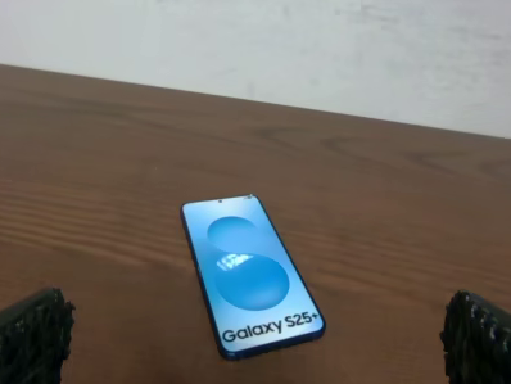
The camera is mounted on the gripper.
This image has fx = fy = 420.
<question>Estimate depth: the phone located at x=262, y=307. Report lengths in centimeters.</question>
<answer>29.1</answer>
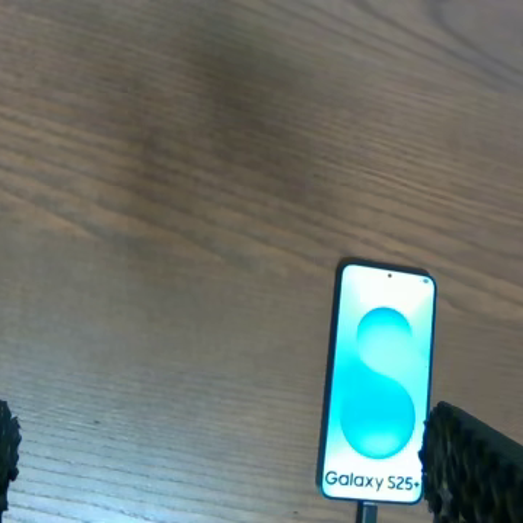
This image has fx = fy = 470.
<question>Estimate depth: the phone located at x=381, y=355. Report lengths in centimeters.</question>
<answer>32.4</answer>
